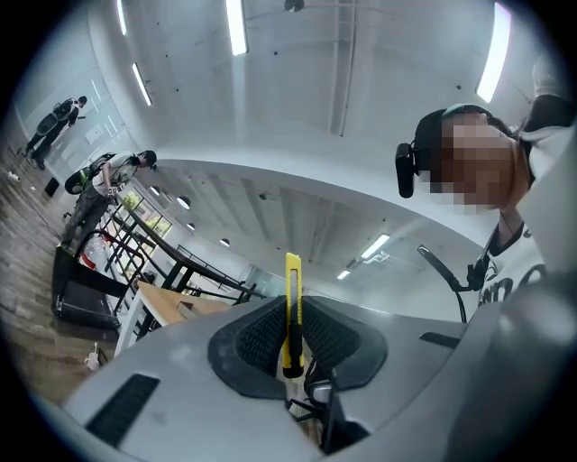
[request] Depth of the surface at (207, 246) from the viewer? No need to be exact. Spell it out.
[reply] seven hundred fifty-one centimetres
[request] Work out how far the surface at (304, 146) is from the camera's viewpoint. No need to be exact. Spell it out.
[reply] one hundred seventy centimetres
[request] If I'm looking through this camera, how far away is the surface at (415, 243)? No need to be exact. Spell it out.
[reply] two hundred thirty-six centimetres
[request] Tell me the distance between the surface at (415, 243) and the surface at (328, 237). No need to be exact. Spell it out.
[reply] two hundred fifty-eight centimetres
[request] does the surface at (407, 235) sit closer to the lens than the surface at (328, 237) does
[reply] yes
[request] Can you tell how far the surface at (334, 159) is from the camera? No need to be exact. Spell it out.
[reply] one hundred forty-nine centimetres
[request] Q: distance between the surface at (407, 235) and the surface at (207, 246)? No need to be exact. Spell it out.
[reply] nine hundred eleven centimetres
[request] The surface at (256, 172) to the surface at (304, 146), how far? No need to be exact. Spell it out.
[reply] seventy-eight centimetres
